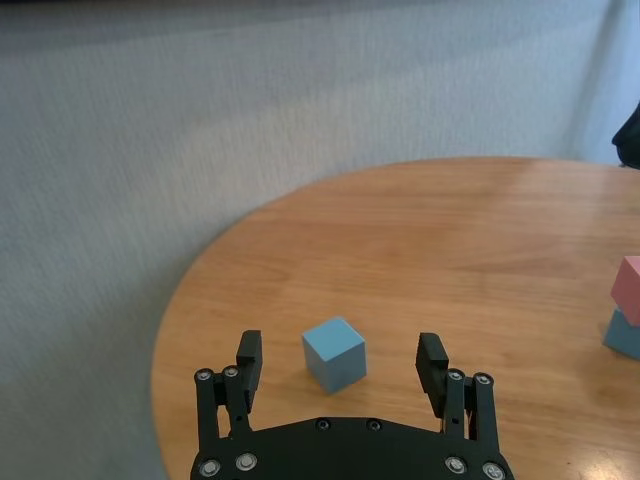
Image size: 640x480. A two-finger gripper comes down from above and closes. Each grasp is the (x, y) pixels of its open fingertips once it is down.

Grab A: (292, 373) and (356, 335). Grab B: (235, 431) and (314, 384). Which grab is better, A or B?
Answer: A

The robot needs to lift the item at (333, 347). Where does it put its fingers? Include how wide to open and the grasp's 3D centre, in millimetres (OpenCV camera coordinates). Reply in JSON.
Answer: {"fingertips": [[301, 382], [367, 345]], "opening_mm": 53, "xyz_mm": [13, 79, 259]}

